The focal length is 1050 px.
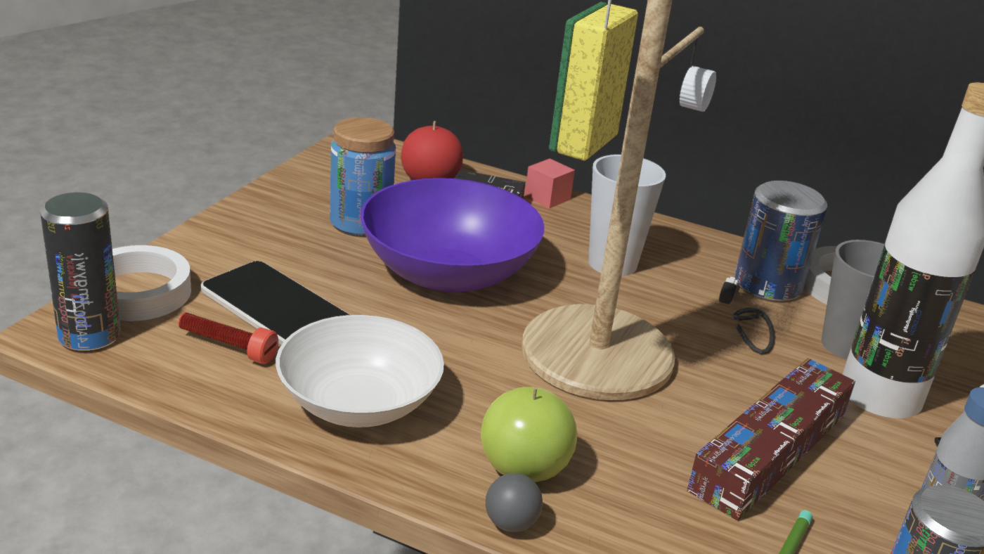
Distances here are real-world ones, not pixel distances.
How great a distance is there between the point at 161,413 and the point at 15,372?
15.8cm

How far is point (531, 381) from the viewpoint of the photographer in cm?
95.2

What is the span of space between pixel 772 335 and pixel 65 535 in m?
1.422

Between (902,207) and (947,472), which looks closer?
(947,472)

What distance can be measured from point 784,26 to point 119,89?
2.973m

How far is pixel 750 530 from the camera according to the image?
813 millimetres

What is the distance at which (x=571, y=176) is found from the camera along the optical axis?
126.0 cm

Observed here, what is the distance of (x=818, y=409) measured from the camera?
0.888 metres

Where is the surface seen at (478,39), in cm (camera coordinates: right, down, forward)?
(-1.9, -32.7, 144.6)

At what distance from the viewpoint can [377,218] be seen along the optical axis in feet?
3.633

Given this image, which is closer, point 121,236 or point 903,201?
point 903,201

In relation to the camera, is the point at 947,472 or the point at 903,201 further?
the point at 903,201

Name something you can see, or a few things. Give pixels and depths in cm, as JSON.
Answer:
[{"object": "bowl", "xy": [359, 369], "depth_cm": 93.4}]

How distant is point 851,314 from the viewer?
39.54 inches

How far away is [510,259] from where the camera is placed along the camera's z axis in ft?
3.335

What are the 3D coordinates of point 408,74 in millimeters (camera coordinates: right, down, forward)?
(-121, -292, 1518)

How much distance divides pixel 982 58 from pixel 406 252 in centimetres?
68.6

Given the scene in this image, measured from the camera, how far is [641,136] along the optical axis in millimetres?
873
